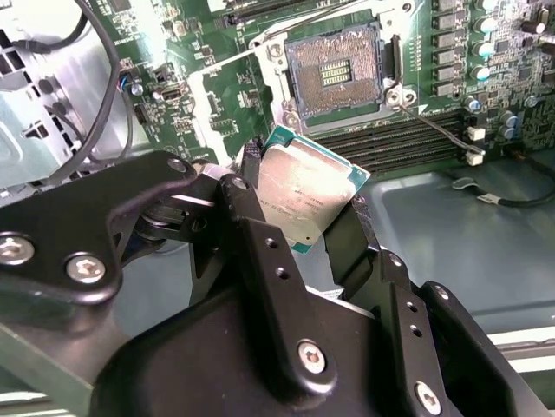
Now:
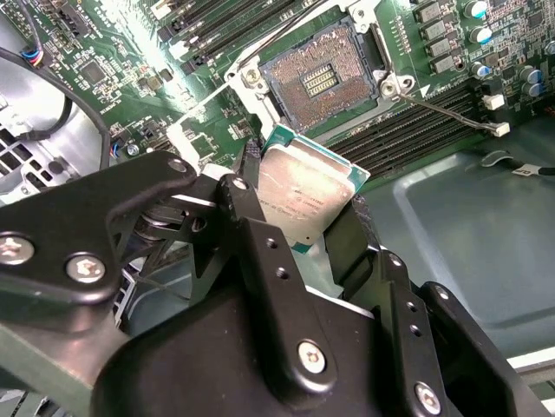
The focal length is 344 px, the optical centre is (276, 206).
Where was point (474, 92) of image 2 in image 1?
[463, 121]
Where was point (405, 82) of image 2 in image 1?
[407, 96]
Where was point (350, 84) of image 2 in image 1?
[361, 84]
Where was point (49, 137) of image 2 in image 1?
[49, 53]
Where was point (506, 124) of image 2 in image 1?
[480, 156]
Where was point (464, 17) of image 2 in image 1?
[471, 54]
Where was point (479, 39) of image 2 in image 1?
[478, 76]
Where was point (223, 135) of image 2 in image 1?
[231, 100]
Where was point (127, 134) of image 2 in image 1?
[136, 72]
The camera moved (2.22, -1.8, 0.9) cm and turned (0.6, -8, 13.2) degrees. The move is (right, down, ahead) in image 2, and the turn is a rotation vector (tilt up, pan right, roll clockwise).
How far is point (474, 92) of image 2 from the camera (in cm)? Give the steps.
Match in image 1: (463, 121)
Lens distortion: small
With the camera's turn undone = (463, 121) rotated by (-0.6, 8, -13.2) degrees = (502, 68)
Disparity in x = 502 - 474 = 28 px
Pixels from centre = 502 - 276 = 226 px
Depth = (focal length * move right - pixels from centre * move ahead) / disparity = (344 * 2.22 - 226 * 0.9) / 28 = (763.68 - 203.4) / 28 = 560.28 / 28 = 20.0 cm
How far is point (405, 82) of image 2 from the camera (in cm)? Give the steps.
Match in image 1: (407, 96)
Lens distortion: small
With the camera's turn undone = (407, 96) rotated by (-0.6, 8, -13.2) degrees = (434, 59)
Disparity in x = 434 - 405 = 29 px
Pixels from centre = 434 - 276 = 158 px
Depth = (focal length * move right - pixels from centre * move ahead) / disparity = (344 * 2.22 - 158 * 0.9) / 29 = (763.68 - 142.2) / 29 = 621.48 / 29 = 21.4 cm
